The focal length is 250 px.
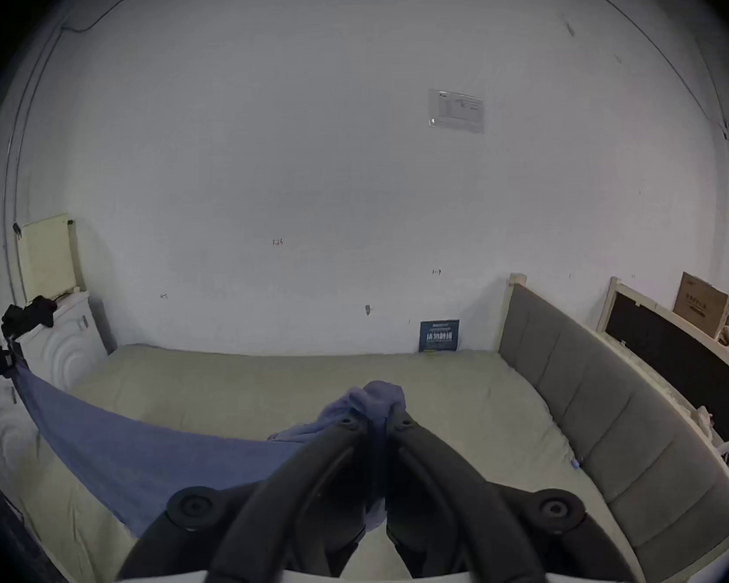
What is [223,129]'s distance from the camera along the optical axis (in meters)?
0.732

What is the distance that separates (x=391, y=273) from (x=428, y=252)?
0.162 meters

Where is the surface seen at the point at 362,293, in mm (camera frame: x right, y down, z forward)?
(-6, 8, 966)

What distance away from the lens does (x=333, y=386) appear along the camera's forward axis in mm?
816

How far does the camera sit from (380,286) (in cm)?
95.8

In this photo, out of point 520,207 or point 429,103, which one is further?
point 520,207

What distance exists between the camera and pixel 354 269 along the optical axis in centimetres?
93.4

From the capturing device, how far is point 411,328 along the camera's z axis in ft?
3.353

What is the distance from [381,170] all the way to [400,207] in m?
0.151

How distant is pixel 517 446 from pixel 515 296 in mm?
580

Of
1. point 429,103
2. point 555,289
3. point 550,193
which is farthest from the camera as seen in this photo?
point 555,289

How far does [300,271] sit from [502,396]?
2.802 feet

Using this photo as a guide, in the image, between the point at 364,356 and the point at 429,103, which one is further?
the point at 364,356

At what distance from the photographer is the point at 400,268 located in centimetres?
93.7

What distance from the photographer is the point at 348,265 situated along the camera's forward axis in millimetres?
929

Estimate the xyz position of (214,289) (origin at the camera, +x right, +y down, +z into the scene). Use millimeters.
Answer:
(-642, -12, 944)

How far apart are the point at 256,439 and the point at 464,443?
0.578m

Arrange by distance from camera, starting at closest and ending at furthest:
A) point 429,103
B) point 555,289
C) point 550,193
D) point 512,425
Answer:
point 512,425
point 429,103
point 550,193
point 555,289

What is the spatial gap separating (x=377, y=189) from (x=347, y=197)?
0.110m

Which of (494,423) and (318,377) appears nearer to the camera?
(494,423)

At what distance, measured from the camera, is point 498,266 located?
0.937 meters

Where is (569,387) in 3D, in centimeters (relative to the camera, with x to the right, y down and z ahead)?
(57.6, 26.8, 50.2)

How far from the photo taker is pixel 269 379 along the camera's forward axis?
33.23 inches
